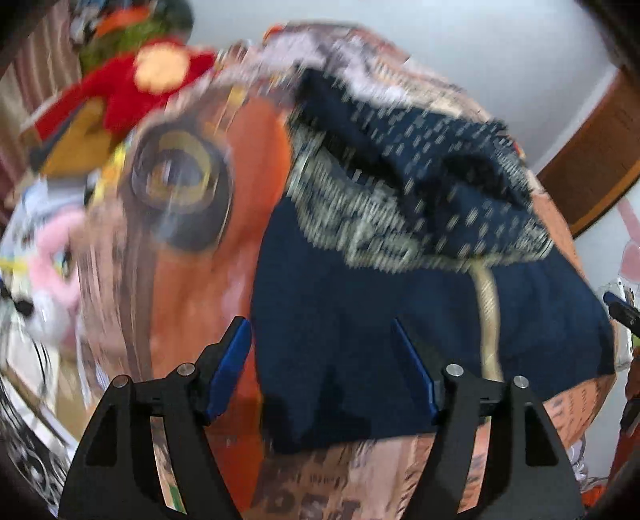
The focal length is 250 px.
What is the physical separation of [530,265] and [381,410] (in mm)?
205

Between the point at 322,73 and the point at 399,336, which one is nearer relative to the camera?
the point at 399,336

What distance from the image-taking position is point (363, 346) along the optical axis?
0.589 feet

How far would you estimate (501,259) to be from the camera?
194 millimetres

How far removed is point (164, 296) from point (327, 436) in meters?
0.161

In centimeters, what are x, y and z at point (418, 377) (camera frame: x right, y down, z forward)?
(3.4, 4.2, 7.4)

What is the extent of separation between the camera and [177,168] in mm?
162

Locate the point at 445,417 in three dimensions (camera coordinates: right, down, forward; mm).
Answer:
(37, 47, 55)

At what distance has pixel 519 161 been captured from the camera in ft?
1.076

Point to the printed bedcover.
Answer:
[192,288]

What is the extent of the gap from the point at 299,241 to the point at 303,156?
10.0cm

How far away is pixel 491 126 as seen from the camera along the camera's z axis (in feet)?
1.139

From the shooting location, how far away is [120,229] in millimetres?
134

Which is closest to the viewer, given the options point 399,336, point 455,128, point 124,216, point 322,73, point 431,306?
point 399,336

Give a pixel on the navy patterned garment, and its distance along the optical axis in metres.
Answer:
[420,303], 0.188 metres

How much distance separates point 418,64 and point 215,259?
31.26 inches

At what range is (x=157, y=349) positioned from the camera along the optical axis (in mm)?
132

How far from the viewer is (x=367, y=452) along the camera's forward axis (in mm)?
149

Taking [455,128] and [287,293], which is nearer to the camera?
[287,293]
